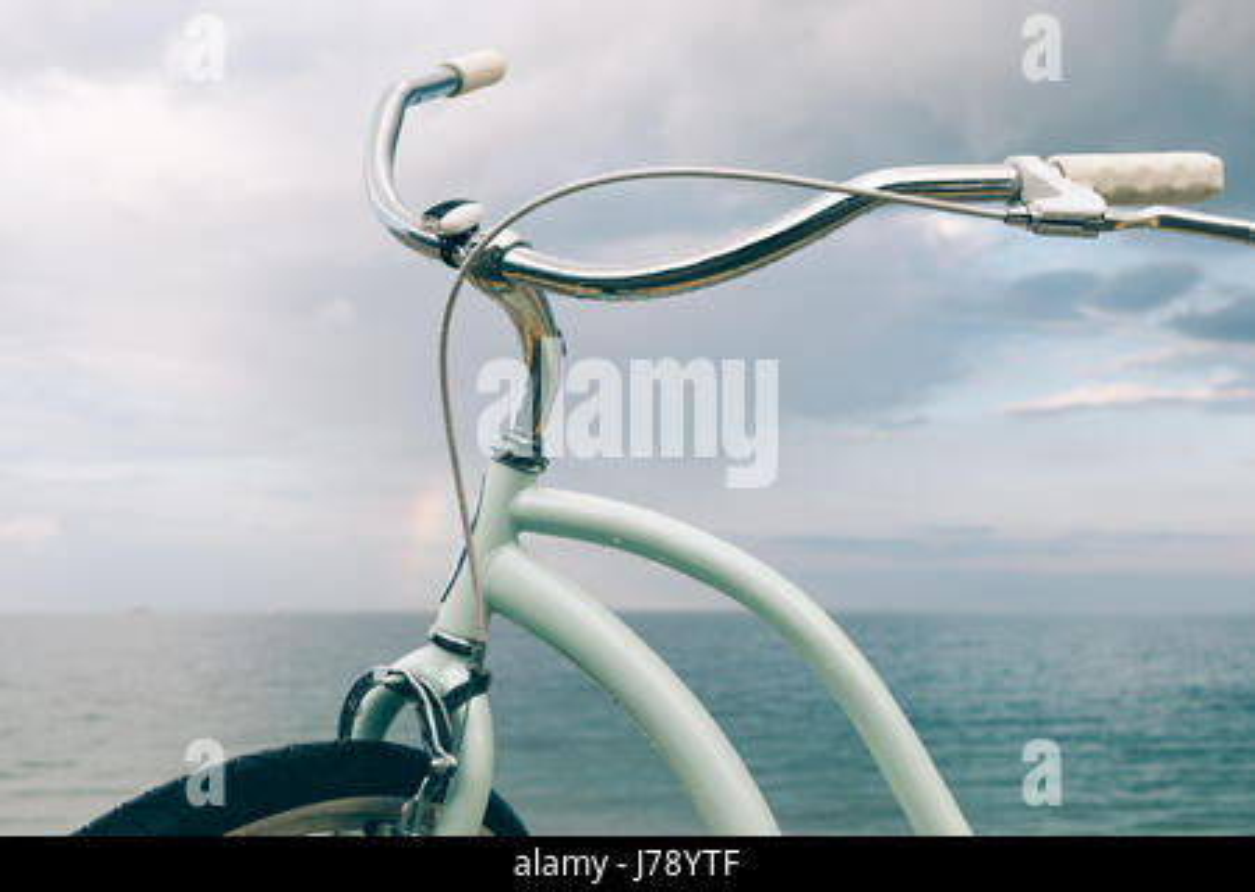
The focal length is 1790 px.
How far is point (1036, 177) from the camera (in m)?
1.117
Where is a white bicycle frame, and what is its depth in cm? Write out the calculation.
Position in the image: (640, 662)
Edges: (450, 589), (957, 806)
Size in pixels = sqrt((957 - 450)^2 + (806 - 589)^2) = 551 px
Real size ≈ 39.1 cm
Distance = focal length * real size / size in pixels = 1790 * 39.1 / 551 = 127.0 cm
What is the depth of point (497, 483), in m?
1.286
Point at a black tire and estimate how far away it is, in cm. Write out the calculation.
Position in the image: (294, 793)
Edges: (76, 832), (495, 793)
Size in pixels = sqrt((495 - 76)^2 + (832 - 793)^2) = 421 px
Real size ≈ 26.9 cm
Distance = focal length * real size / size in pixels = 1790 * 26.9 / 421 = 114.4 cm
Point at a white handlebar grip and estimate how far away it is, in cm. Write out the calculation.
Position in the image: (1147, 177)
Edges: (1050, 160), (1222, 179)
Size in pixels = sqrt((1222 - 1050)^2 + (179 - 160)^2) = 173 px
Real size ≈ 11.4 cm
Distance = focal length * real size / size in pixels = 1790 * 11.4 / 173 = 118.0 cm
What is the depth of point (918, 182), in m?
1.128
